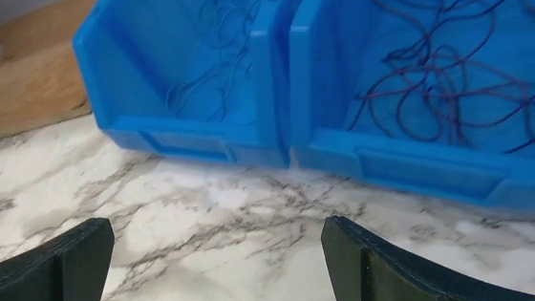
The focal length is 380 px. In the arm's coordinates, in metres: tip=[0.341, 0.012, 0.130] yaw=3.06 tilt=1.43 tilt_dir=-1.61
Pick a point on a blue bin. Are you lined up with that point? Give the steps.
Blue bin: pixel (345, 36)
Spot straight below the gripper: (284, 296)
Error right in the picture ~ 0.069 m
Error up in the picture ~ 0.146 m
Picture right, in the arm's axes = (cos(yaw), sin(yaw)) = (cos(3.06), sin(3.06)) = (-0.997, 0.082)
Picture up, in the arm's axes = (-sin(yaw), cos(yaw)) = (-0.082, -0.997)
Move = error right * picture right + error up * picture up = 0.069 * (-0.997, 0.082) + 0.146 * (-0.082, -0.997) = (-0.081, -0.140) m
New position = tip + move = (0.341, 0.012) + (-0.081, -0.140) = (0.260, -0.128) m
Length of the move = sqrt((-0.081)**2 + (-0.140)**2) = 0.162 m
Lined up (within 0.02 m)? 0.162 >= 0.02, so no
